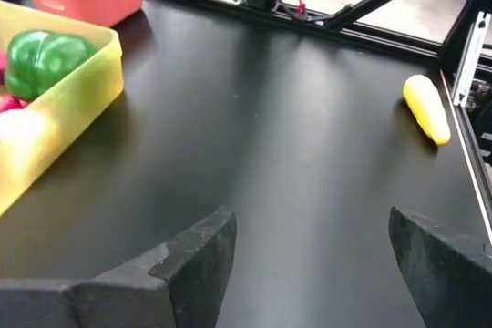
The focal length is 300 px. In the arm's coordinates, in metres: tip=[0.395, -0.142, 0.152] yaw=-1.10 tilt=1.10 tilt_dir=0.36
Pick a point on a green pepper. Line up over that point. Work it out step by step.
Green pepper: pixel (39, 60)
Spot straight below the gripper: (259, 327)
Gap right in the picture ≈ -0.226 m
Gap up in the picture ≈ 0.197 m
Picture right, in the arm's axes = (cos(yaw), sin(yaw)) = (cos(-1.10), sin(-1.10)) = (0.454, -0.891)
Picture up, in the arm's axes = (-sin(yaw), cos(yaw)) = (0.891, 0.454)
Move = gap right · picture right + gap up · picture up = -0.226 · (0.454, -0.891) + 0.197 · (0.891, 0.454) = (0.073, 0.291) m
Target = tip + move = (0.395, -0.142) + (0.073, 0.291) = (0.468, 0.149) m
Distance to move = √(0.073² + 0.291²) = 0.300 m
Lined up to begin with (within 0.02 m)? 0.300 ≥ 0.02, so no
